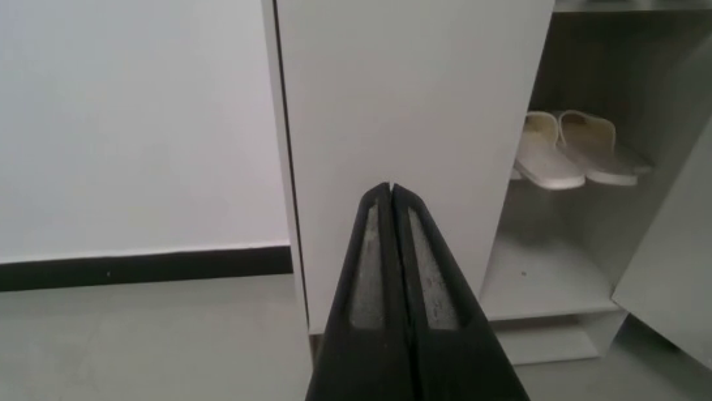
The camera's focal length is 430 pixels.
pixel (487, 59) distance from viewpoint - 15.3in
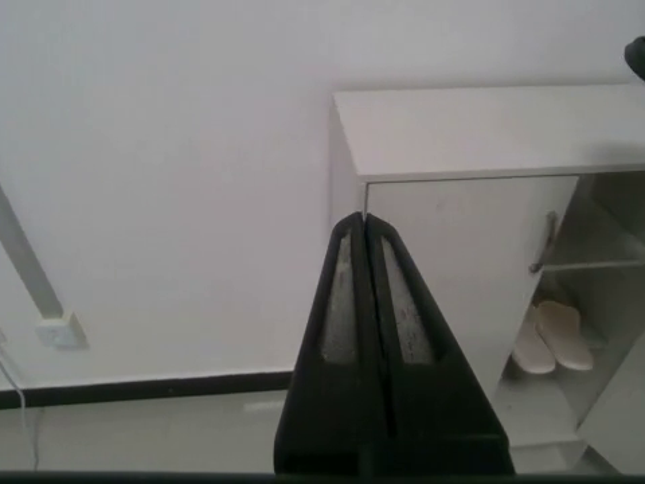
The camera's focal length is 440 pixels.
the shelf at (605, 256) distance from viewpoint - 26.8in
